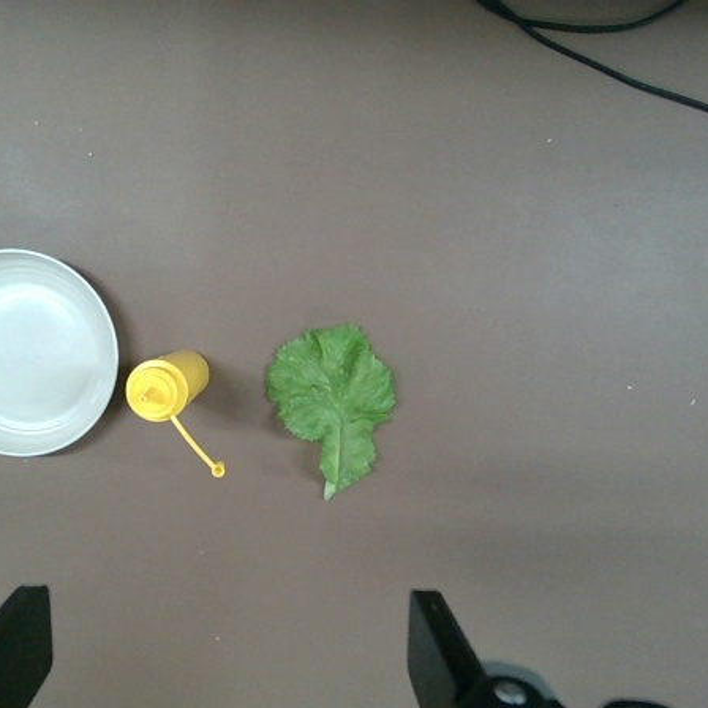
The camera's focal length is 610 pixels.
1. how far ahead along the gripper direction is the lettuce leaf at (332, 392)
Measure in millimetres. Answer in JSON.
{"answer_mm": 425}
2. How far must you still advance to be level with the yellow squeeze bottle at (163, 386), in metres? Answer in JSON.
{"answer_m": 0.29}
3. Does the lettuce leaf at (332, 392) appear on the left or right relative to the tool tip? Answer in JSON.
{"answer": "right"}
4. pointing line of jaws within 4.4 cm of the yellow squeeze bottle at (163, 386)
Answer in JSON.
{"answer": false}
